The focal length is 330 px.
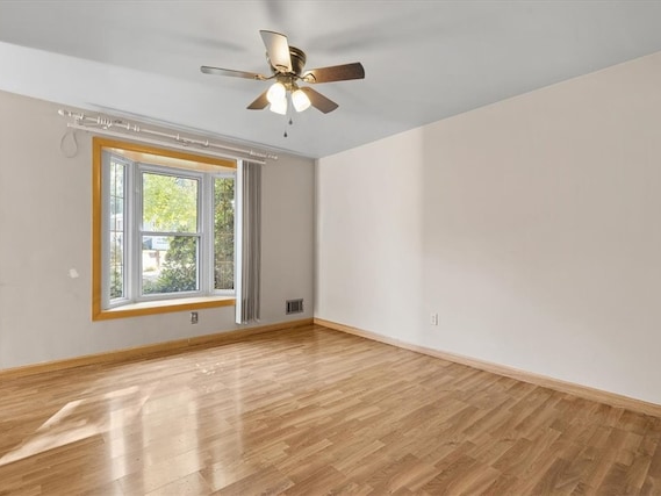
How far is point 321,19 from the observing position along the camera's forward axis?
200 centimetres

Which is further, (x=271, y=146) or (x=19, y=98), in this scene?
(x=271, y=146)

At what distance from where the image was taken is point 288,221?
194 inches

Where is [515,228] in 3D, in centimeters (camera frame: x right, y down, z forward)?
(170, -18, 307)

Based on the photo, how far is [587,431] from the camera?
7.08 feet

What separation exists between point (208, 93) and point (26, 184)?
1869 millimetres

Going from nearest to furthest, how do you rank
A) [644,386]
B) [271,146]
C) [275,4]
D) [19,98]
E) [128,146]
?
[275,4] < [644,386] < [19,98] < [128,146] < [271,146]

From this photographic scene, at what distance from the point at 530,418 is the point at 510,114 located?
2.58 metres

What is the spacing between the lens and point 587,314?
2.67 meters

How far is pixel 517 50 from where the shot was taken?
2.34 metres

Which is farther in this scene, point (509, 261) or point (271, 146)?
point (271, 146)

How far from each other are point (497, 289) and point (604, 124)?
5.15 feet

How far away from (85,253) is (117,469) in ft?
7.72

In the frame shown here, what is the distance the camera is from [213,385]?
2.83 m

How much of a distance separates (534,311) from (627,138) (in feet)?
4.95

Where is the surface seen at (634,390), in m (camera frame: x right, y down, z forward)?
(2.23, 1.05, 2.45)

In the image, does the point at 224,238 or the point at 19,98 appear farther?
the point at 224,238

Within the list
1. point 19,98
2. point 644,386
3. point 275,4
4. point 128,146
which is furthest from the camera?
point 128,146

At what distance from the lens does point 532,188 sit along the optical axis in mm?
2966

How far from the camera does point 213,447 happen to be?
1.94 m

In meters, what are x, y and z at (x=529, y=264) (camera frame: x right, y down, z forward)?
(1.78, 0.14, 2.98)

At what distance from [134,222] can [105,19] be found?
241 cm

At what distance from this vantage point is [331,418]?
228 cm
